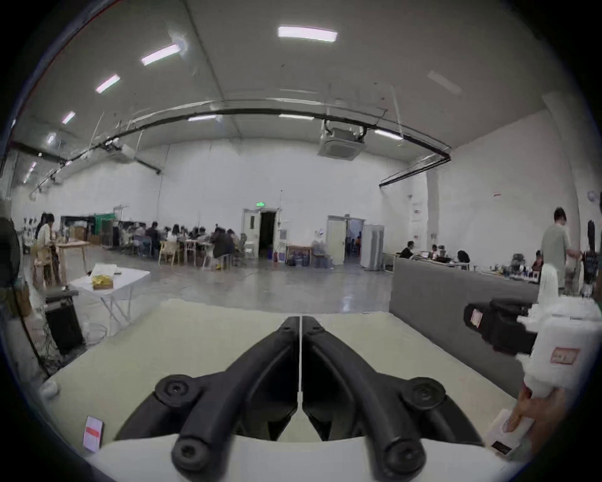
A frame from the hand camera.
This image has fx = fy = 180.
the camera and the point at (302, 215) more than 450 cm apart? True or false?
true
the camera and the point at (298, 142) more than 2000 cm apart? True or false?
false
the camera and the point at (250, 166) more than 400 cm apart? True or false?
true
the camera and the point at (213, 236) more than 610 cm apart? True or false?
false
the camera and the point at (253, 167) more than 300 cm apart? True or false?
true
the camera and the point at (294, 199) more than 400 cm apart? True or false?
true
Please tell me the depth of the point at (330, 315) as seen from the camera. (Unit: centimetres) Leave out the unit.
137
